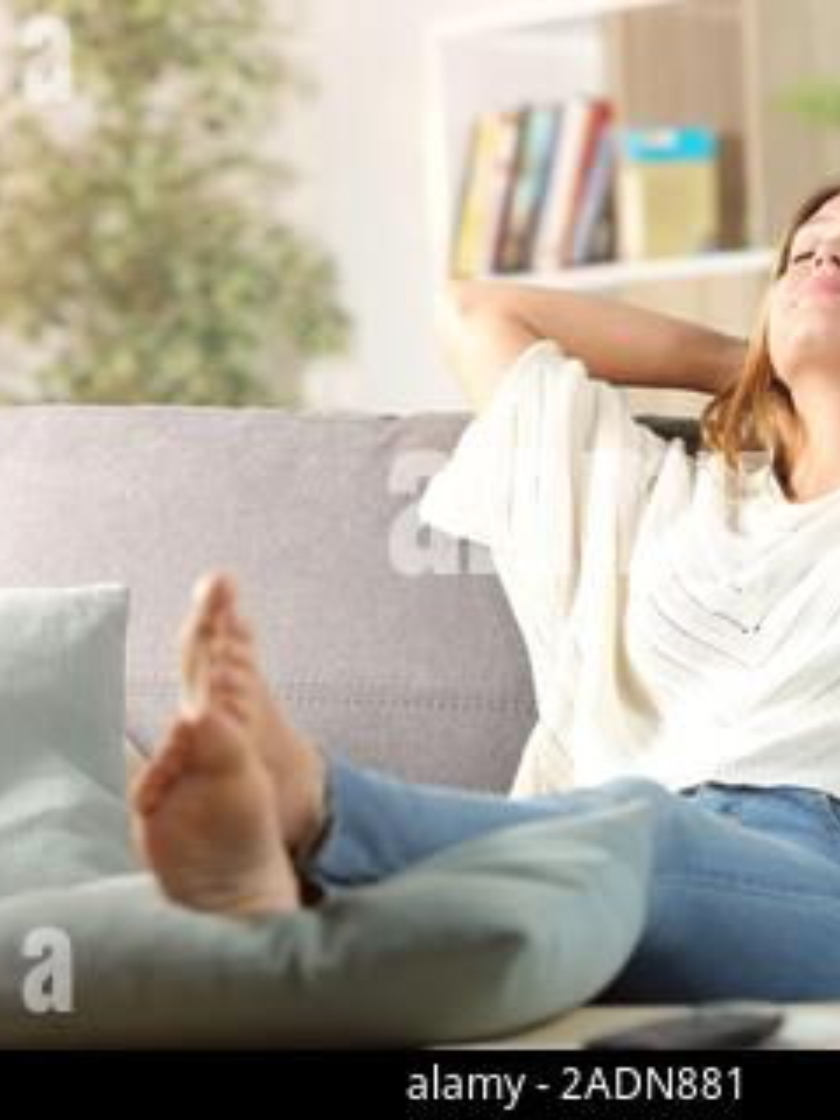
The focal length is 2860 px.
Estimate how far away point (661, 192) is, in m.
4.68
